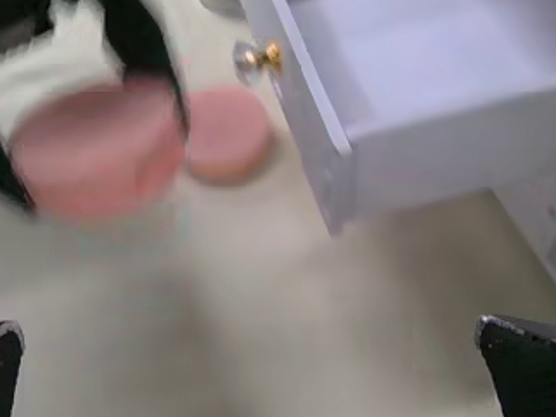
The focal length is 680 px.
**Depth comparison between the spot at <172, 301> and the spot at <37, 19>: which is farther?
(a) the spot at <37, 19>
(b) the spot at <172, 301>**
b

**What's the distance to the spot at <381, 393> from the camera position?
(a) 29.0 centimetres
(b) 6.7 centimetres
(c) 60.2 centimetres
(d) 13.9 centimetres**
a

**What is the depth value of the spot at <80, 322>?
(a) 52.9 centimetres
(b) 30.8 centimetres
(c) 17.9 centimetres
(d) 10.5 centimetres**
b

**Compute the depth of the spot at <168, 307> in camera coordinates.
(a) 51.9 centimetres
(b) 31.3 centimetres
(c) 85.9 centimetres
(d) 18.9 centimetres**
b

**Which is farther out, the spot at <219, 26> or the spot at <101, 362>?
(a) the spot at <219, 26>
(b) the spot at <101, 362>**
a

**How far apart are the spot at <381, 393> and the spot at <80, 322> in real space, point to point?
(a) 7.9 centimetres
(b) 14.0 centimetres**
b

